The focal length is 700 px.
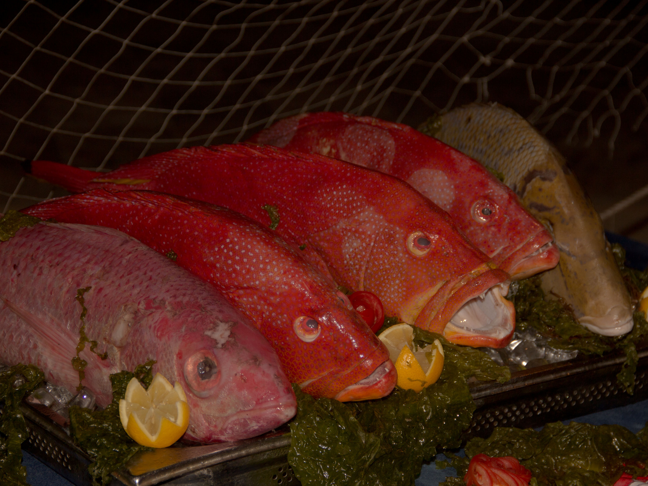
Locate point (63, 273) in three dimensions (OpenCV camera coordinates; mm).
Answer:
(-792, 94, 2108)

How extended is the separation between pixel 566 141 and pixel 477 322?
241 inches

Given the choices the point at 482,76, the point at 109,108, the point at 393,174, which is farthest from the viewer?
the point at 482,76

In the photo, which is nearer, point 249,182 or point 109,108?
point 249,182

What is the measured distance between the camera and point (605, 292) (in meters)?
2.74

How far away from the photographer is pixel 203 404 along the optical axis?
73.7 inches

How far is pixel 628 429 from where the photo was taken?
2705 mm

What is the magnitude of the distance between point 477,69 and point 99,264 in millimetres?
8599

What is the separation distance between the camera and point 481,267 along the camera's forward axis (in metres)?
2.35

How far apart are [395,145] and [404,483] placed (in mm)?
1320

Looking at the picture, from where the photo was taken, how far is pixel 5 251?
7.36ft

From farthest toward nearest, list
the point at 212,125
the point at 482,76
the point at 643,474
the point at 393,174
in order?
the point at 482,76
the point at 212,125
the point at 393,174
the point at 643,474

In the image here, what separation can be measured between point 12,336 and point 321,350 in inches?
38.8

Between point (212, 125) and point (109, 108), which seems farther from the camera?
point (212, 125)

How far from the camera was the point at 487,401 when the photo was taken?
2.37 meters

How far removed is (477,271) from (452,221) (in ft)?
0.75

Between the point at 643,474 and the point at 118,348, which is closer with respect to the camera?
the point at 118,348

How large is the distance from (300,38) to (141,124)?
345cm

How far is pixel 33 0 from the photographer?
3536 millimetres

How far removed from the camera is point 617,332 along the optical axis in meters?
2.71

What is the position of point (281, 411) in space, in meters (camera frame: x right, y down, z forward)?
(-0.11, 0.45, 1.86)

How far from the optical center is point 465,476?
219 centimetres

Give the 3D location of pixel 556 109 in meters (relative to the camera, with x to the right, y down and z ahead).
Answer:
(3.17, -1.82, 9.59)
